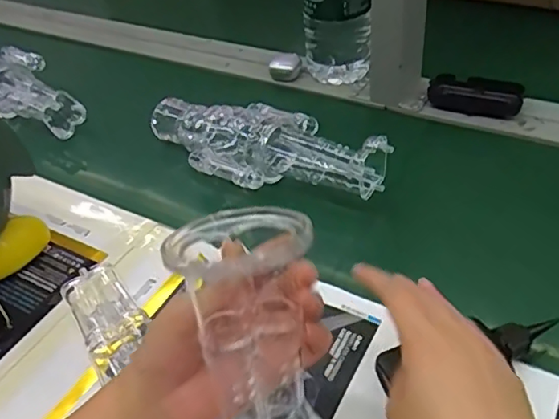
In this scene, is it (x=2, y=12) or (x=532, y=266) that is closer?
(x=532, y=266)

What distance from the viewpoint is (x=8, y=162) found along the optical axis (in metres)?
0.502

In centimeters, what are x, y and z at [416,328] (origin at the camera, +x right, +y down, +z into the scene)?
(7.7, 6.7, 31.0)

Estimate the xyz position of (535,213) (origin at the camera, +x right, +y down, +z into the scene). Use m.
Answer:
(0.302, 0.005, 0.649)

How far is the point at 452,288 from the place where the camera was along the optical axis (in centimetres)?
69.0

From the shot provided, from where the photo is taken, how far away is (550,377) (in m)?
0.406

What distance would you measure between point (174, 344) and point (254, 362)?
0.045m

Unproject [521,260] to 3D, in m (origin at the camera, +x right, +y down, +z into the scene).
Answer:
(0.292, 0.062, 0.664)

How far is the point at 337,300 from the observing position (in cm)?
47.4

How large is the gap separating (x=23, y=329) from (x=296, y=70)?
1.579 ft

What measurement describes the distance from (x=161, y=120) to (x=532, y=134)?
1.447 ft

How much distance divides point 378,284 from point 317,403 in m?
0.129

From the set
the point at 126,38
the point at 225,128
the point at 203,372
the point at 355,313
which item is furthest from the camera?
the point at 126,38

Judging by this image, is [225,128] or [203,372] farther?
[225,128]

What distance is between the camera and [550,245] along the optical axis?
25.64 inches

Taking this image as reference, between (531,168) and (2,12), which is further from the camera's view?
(2,12)

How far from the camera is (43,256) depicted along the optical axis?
551 millimetres

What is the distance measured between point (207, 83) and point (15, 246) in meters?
0.449

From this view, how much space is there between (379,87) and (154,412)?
1.655 ft

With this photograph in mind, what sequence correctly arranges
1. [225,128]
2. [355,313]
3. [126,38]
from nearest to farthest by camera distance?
[355,313], [225,128], [126,38]

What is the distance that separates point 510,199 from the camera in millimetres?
655

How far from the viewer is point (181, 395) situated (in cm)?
30.7

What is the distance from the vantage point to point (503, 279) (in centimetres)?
67.5
